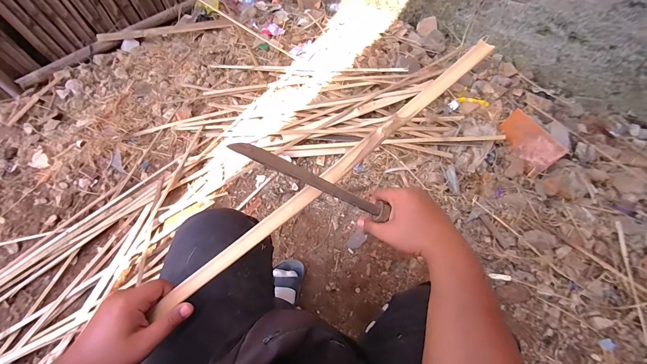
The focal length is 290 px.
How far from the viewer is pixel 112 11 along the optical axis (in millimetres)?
1269

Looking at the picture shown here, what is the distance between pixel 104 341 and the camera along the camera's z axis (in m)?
0.327

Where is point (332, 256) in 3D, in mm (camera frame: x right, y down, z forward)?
(26, 224, 864)

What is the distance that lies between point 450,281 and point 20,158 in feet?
4.938

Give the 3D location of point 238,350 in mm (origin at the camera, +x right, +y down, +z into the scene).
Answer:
(-98, 194, 333)

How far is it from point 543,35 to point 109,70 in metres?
1.756

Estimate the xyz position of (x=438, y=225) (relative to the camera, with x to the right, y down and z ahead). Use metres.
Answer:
(0.144, 0.054, 0.359)

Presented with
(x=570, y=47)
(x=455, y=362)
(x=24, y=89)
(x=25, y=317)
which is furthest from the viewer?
(x=24, y=89)

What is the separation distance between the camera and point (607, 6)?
904mm

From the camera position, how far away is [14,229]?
0.968m

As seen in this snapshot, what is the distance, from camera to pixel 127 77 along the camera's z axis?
1250mm

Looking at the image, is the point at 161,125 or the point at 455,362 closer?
the point at 455,362

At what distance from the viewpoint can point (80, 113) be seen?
115.9 cm

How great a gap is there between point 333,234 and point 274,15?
1117 mm

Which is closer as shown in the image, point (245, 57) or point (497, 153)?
point (497, 153)

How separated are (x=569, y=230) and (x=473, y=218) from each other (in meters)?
0.252

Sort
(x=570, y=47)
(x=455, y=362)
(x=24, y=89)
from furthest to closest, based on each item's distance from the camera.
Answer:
(x=24, y=89)
(x=570, y=47)
(x=455, y=362)

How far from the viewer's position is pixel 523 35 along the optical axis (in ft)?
3.563

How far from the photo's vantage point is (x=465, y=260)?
0.336 meters

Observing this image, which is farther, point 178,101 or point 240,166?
point 178,101

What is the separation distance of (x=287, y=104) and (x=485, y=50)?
2.584 ft

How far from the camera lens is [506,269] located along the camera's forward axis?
82.0cm

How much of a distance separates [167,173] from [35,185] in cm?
49.2
